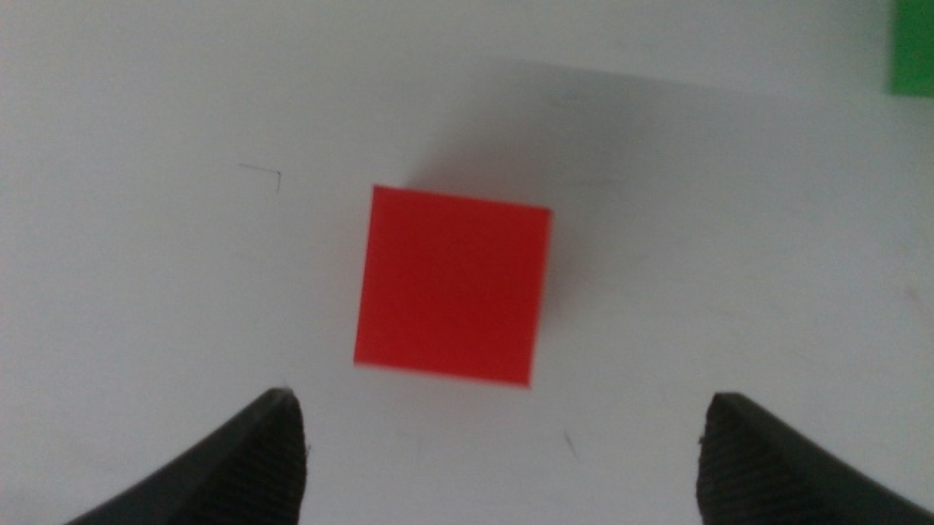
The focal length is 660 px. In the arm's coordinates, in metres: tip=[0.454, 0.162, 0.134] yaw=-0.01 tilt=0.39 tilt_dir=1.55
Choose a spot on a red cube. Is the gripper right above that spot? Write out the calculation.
Red cube: at (456, 247)
Going straight down, the gripper lands at: (488, 391)
Offset right in the image ≈ -0.008 m
Offset up in the image ≈ 0.039 m
Image right, in the arm's axes = (cos(yaw), sin(yaw)) = (cos(-0.01), sin(-0.01)) = (1.000, -0.010)
Image up, in the arm's axes = (-sin(yaw), cos(yaw)) = (0.010, 1.000)
Move = offset right · image right + offset up · image up = -0.008 · (1.000, -0.010) + 0.039 · (0.010, 1.000) = (-0.008, 0.039) m
New position = tip + move = (0.454, 0.162) + (-0.008, 0.039) = (0.446, 0.201) m
Distance to move = √((-0.008)² + 0.039²) = 0.040 m
Lined up (within 0.02 m)? 0.040 ≥ 0.02, so no
